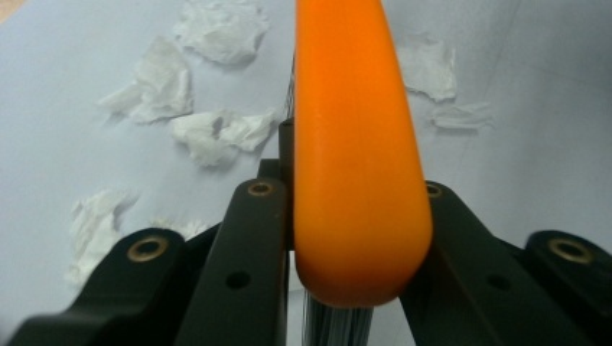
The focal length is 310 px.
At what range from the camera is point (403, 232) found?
6.5 cm

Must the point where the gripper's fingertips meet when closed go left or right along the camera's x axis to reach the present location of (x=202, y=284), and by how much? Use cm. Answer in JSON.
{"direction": "left", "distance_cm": 2.3}

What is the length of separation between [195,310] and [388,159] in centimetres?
4.9

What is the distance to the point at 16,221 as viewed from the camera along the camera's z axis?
202 millimetres

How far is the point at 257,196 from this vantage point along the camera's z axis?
0.270ft

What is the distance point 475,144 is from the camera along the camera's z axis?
0.200m

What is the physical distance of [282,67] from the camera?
0.768 feet

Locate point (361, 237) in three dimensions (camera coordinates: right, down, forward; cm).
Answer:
(1.1, 1.3, 6.4)

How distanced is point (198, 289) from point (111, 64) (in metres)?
0.258

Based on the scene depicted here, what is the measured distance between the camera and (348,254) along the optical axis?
64mm

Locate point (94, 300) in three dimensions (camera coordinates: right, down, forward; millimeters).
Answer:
(-36, 21, 52)

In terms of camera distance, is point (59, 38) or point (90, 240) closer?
point (90, 240)

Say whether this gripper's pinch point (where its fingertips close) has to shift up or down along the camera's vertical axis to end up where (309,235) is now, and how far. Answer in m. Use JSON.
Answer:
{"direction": "down", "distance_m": 0.018}

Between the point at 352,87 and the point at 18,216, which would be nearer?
the point at 352,87

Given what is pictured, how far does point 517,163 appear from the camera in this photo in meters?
0.194

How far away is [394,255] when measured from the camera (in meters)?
0.065

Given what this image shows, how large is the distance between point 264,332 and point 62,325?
3.0cm

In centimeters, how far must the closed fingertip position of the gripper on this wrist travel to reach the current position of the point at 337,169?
3.8

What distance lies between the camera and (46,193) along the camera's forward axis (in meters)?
0.208

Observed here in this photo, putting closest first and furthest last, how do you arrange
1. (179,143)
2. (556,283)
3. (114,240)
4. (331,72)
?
(556,283)
(331,72)
(114,240)
(179,143)

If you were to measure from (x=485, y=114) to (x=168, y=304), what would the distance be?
0.717ft

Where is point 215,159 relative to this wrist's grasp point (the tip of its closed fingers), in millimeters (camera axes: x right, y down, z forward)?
(-63, -4, 93)

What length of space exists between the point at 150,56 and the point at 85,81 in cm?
6.9

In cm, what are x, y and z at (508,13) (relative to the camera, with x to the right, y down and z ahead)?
(15.6, -12.3, 23.9)

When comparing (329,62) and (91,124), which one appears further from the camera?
(91,124)

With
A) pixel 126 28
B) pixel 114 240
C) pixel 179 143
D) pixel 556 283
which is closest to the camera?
pixel 556 283

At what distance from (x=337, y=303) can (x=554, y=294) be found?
43mm
